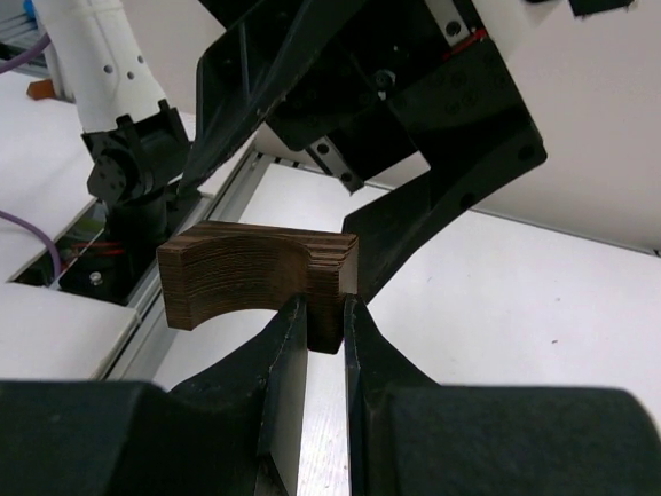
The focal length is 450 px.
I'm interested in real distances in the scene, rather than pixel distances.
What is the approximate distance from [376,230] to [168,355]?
0.928ft

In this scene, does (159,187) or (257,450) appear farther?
(159,187)

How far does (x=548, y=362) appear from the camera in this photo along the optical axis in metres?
0.475

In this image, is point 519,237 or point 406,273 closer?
point 406,273

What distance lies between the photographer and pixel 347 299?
0.446 ft

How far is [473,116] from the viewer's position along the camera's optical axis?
194mm

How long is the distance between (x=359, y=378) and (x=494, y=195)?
716 millimetres

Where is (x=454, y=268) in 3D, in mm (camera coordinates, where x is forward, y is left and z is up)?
(567, -157, -26)

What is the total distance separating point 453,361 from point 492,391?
0.450 meters

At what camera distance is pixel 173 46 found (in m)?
0.667

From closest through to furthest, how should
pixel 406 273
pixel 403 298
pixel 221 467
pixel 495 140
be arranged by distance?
pixel 221 467 → pixel 495 140 → pixel 403 298 → pixel 406 273

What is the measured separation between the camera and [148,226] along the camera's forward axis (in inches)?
18.84

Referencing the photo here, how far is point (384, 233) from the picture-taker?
0.200 m

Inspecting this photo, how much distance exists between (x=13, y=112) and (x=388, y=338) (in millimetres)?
626

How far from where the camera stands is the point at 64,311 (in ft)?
1.376

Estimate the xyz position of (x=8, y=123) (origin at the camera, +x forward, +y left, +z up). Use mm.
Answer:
(635, 450, 175)

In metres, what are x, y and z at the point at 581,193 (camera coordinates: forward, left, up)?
(0.708, -0.405, 0.089)

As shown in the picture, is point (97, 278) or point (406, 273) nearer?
point (97, 278)

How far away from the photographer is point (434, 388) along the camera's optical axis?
0.111ft

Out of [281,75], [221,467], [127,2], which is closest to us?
[221,467]

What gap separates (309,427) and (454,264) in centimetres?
29.5

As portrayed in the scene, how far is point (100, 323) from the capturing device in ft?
1.358

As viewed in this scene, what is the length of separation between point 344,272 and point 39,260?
17.71 inches
